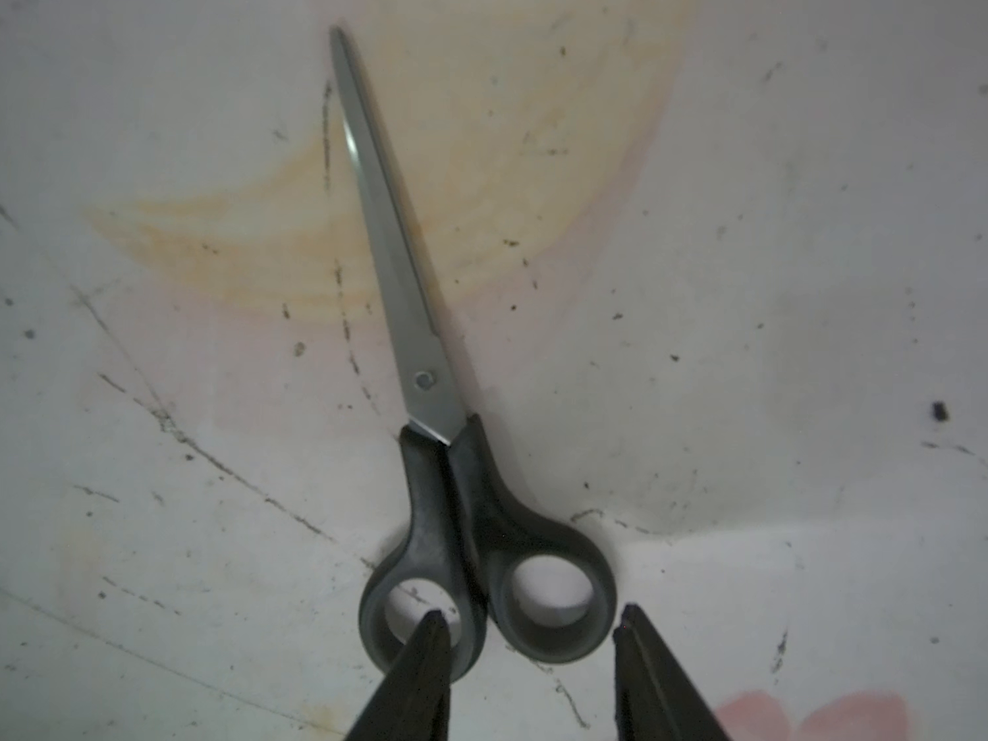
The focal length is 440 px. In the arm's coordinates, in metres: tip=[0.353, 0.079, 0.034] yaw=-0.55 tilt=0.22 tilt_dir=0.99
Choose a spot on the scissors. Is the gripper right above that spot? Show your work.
Scissors: pixel (475, 534)
Where the gripper would land: (530, 569)
Error right in the image ≈ -0.013 m
Error up in the image ≈ 0.013 m
Image right, in the arm's axes = (cos(yaw), sin(yaw)) = (cos(-0.55), sin(-0.55)) = (0.853, -0.523)
Image up, in the arm's axes = (-sin(yaw), cos(yaw)) = (0.523, 0.853)
Move = error right × image right + error up × image up = -0.013 × (0.853, -0.523) + 0.013 × (0.523, 0.853) = (-0.004, 0.018) m
Target = tip + move = (0.353, 0.079) + (-0.004, 0.018) = (0.349, 0.097) m
Distance to move = √((-0.004)² + 0.018²) = 0.018 m
Lined up (within 0.02 m)? 0.018 < 0.02, so yes
